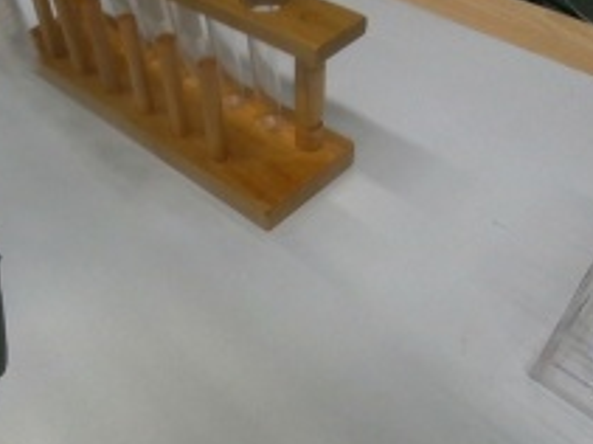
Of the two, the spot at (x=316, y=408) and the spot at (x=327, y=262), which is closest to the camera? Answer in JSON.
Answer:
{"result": "spot at (x=316, y=408)"}
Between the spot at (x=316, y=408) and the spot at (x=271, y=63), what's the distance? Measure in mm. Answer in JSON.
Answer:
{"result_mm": 171}
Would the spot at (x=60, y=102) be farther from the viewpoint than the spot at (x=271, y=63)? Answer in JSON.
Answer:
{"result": true}
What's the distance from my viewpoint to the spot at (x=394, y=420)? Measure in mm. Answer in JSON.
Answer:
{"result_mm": 233}
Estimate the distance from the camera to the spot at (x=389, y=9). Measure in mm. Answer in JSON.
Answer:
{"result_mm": 447}
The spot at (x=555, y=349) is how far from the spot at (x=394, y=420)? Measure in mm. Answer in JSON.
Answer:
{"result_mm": 64}
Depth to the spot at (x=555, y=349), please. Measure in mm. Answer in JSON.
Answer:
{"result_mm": 234}
